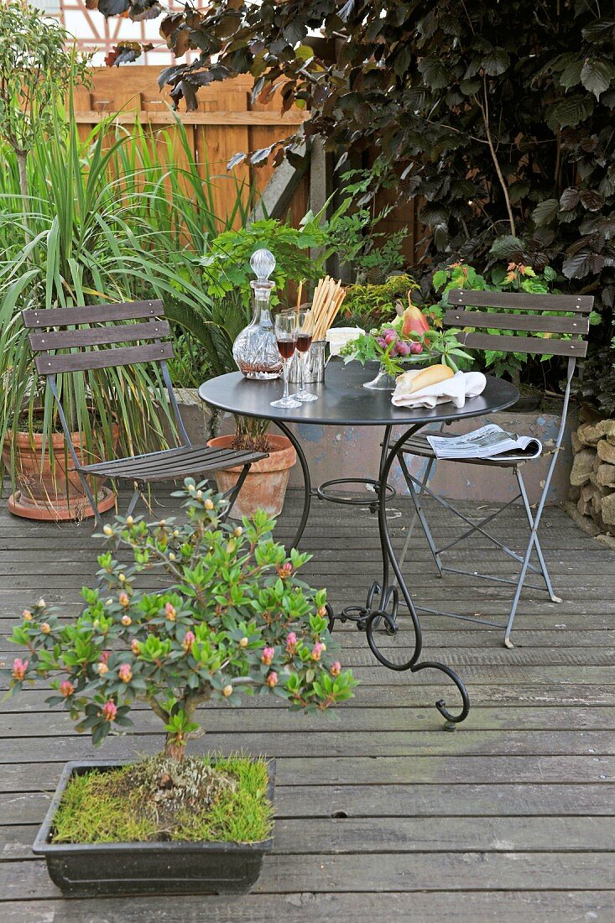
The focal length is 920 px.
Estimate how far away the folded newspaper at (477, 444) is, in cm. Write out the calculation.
Edges: (427, 442), (540, 442)
True size ≈ 36.8 cm
Size in pixels = 540 − 427 = 113 px
Distance from the camera = focal length × true size / size in pixels = 920 × 36.8 / 113 = 299.6 cm
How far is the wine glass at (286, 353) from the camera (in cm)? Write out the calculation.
Edges: (285, 313), (285, 409)
True size ≈ 28.5 cm
Size in pixels = 409 − 313 = 96 px
Distance from the camera = focal length × true size / size in pixels = 920 × 28.5 / 96 = 273.1 cm
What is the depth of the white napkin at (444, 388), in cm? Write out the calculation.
Edges: (395, 390), (484, 389)
True size ≈ 25.7 cm
Size in pixels = √((484 − 395)² + (390 − 389)²) = 89 px
Distance from the camera = focal length × true size / size in pixels = 920 × 25.7 / 89 = 265.7 cm
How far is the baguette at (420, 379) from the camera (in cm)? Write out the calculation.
Edges: (394, 390), (453, 371)
True size ≈ 17.8 cm
Size in pixels = √((453 − 394)² + (390 − 371)²) = 62 px
Distance from the camera = focal length × true size / size in pixels = 920 × 17.8 / 62 = 264.1 cm
